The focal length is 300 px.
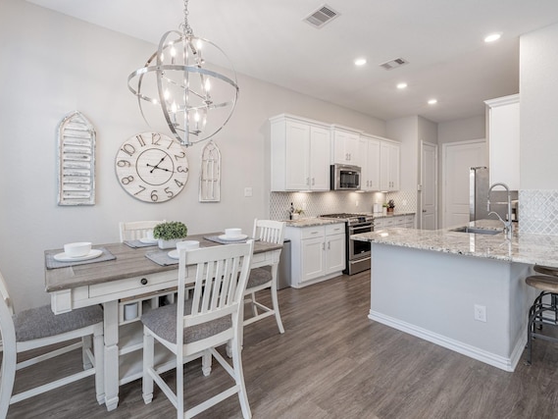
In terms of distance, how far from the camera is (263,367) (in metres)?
2.23

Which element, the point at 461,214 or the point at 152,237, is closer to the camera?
the point at 152,237

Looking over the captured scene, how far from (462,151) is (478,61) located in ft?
10.7

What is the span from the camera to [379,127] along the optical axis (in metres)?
6.50

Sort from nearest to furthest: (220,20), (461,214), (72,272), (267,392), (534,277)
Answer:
1. (72,272)
2. (267,392)
3. (534,277)
4. (220,20)
5. (461,214)

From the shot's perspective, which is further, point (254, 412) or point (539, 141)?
point (539, 141)

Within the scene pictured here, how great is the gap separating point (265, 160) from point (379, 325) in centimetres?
261

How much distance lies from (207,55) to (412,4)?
2.20m

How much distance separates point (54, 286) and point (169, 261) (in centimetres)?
58

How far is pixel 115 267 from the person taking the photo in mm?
1752

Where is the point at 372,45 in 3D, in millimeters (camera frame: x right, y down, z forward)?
(1033, -1817, 3300)

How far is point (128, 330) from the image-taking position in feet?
6.86

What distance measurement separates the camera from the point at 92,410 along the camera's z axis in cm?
177

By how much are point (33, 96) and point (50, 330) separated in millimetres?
2069

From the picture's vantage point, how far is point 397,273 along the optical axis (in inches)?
112

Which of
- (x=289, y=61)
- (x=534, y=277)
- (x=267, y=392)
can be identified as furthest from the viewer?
(x=289, y=61)

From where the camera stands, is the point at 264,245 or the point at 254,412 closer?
the point at 254,412

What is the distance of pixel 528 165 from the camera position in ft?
9.98

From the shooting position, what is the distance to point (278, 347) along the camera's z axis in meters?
2.51

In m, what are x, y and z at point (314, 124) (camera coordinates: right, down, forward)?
(0.54, -1.31, 4.57)

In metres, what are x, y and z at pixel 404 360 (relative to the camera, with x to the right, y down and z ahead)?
(0.97, 1.17, 2.31)

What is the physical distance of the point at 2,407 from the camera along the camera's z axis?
1.54 metres

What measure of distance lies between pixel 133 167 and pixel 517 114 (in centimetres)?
413
